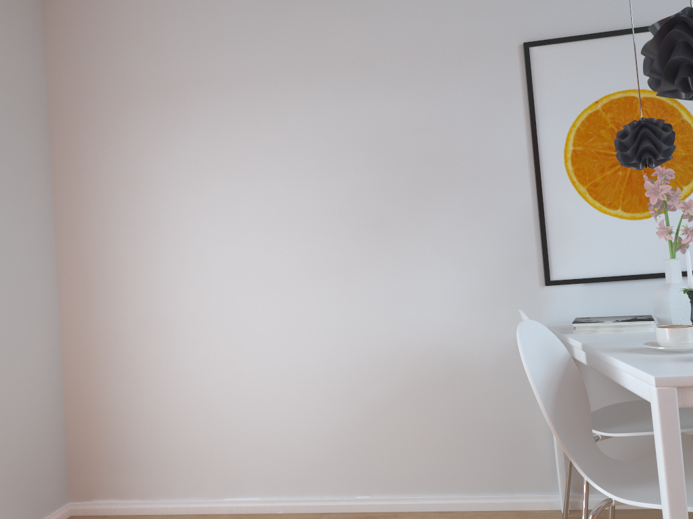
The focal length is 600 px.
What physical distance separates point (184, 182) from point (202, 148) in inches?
7.2

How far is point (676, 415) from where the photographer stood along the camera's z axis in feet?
4.14

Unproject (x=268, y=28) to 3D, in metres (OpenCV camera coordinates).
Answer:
(-0.28, -1.05, 2.79)

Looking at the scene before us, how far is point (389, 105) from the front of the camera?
269 cm

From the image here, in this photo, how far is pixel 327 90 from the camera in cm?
273

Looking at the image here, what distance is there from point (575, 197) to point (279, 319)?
4.57ft

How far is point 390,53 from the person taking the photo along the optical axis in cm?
269

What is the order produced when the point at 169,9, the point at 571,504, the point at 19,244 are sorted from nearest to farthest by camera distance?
the point at 571,504, the point at 19,244, the point at 169,9

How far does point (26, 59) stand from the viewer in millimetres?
2827

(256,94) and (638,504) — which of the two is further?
(256,94)

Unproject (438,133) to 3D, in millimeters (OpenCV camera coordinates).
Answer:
(484, -528, 2647)

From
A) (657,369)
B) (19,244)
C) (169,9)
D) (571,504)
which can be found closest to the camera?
(657,369)

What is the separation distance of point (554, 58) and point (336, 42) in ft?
3.14

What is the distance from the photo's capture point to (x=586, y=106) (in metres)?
2.54

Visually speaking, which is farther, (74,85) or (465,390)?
(74,85)

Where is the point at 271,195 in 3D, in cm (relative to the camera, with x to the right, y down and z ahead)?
(-26, -26, 276)

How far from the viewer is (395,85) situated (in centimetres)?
269

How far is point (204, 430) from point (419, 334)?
1087mm

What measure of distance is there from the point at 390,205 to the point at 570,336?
0.97 metres

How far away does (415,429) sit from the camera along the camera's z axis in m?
2.62

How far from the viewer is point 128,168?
9.45 ft

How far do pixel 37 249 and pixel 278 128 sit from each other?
1256 mm

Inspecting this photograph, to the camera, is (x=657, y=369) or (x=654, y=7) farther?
(x=654, y=7)
